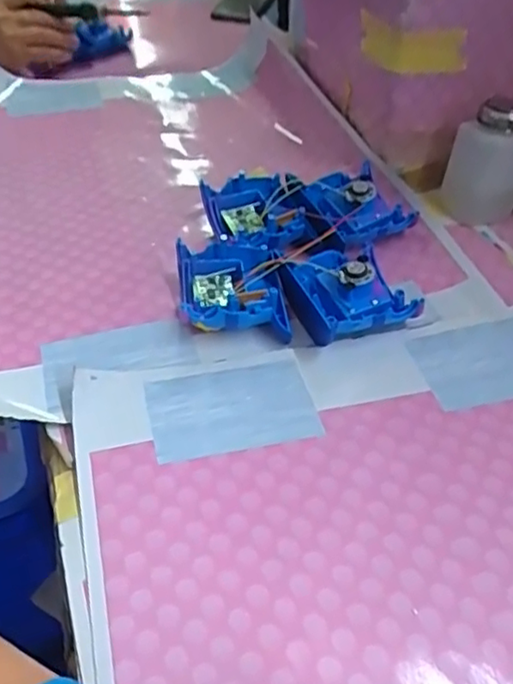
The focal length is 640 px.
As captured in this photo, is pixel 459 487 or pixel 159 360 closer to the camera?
pixel 459 487

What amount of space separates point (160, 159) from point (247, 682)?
0.545m

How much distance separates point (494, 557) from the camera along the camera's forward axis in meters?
0.350

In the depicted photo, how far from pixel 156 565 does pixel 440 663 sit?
15.2cm

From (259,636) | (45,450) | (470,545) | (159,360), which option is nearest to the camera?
(259,636)

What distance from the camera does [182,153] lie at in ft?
2.319

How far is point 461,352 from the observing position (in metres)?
0.470

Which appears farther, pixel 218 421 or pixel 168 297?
pixel 168 297

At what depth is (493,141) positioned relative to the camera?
0.551 meters

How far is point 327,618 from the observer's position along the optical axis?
0.321 m

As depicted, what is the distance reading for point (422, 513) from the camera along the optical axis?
0.370 m

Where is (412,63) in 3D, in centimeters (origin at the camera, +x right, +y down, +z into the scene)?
(13.4, -24.0, 56.4)

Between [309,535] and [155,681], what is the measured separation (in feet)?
0.367

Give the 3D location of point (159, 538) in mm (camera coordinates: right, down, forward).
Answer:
(-55, 110, 350)

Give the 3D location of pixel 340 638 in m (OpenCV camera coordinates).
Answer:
(0.042, 0.149, 0.315)

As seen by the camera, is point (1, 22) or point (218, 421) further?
point (1, 22)

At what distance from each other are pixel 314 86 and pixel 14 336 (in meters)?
0.470

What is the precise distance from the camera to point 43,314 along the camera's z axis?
489 millimetres

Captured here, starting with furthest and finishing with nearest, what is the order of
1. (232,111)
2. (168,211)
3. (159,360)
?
(232,111) → (168,211) → (159,360)

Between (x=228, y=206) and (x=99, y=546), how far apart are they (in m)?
0.329

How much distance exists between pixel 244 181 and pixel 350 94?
170mm

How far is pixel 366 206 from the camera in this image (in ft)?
1.788

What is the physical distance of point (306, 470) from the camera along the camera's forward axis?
38.8cm
